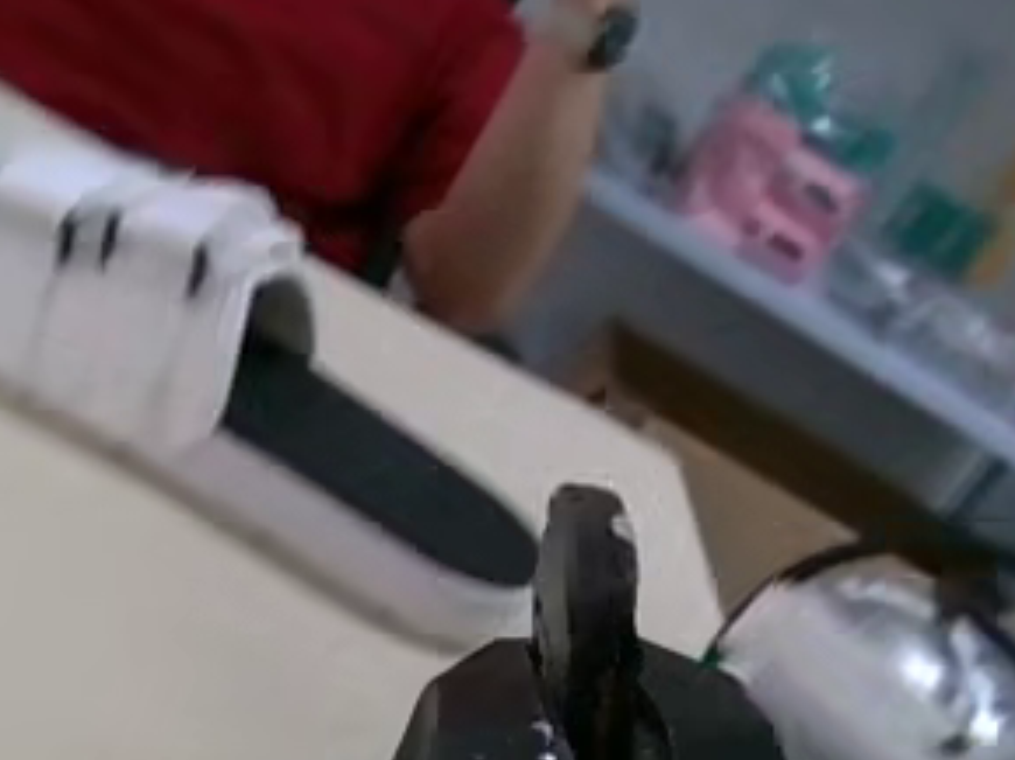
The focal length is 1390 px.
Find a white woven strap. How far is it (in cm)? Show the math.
Pixel: (92, 278)
Endpoints: (32, 398), (142, 167)
Size in pixels = sqrt((142 - 32)**2 + (398 - 167)**2) = 256 px
Actual size ~ 7.8 cm
Distance = focal length * actual size / size in pixels = 1390 * 7.8 / 256 = 42.4 cm
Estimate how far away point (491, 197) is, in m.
0.917
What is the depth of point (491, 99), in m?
0.990
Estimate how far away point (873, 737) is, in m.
0.223
